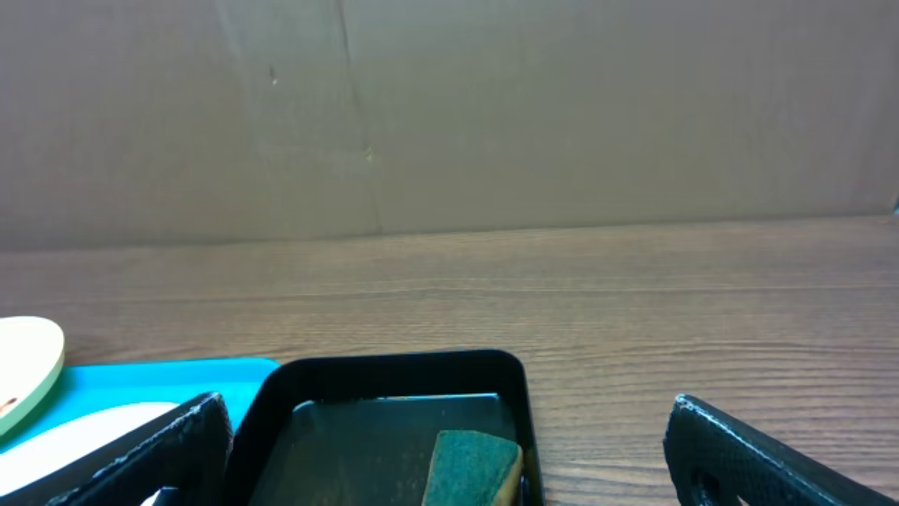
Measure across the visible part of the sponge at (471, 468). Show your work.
Real span ≈ 5.2 cm
Opposite edges: (430, 468), (520, 468)
Apparent span = 520 − 430 = 90 px
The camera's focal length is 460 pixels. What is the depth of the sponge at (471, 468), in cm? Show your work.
Distance from the camera = focal length × real span / apparent span = 460 × 5.2 / 90 = 26.6 cm
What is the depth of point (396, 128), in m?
0.573
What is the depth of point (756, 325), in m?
0.395
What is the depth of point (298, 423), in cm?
33.9
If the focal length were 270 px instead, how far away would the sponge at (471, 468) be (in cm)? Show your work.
Distance from the camera = focal length × real span / apparent span = 270 × 5.2 / 90 = 15.6 cm
